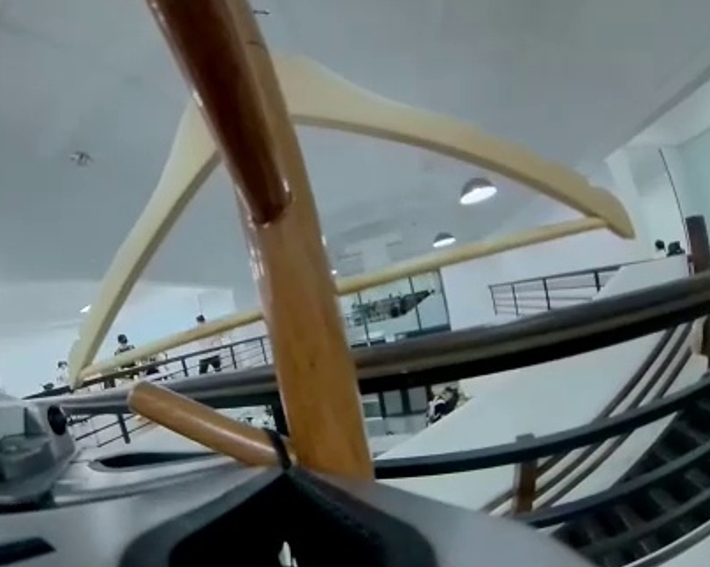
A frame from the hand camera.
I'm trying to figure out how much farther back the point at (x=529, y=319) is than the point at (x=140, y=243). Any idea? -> 28.6 centimetres.
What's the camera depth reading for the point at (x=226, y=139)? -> 7.8 centimetres.
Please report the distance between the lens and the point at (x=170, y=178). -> 12.8 centimetres.
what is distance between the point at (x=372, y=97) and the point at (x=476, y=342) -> 37.9 centimetres.
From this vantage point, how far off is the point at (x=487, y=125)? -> 353.6 centimetres.
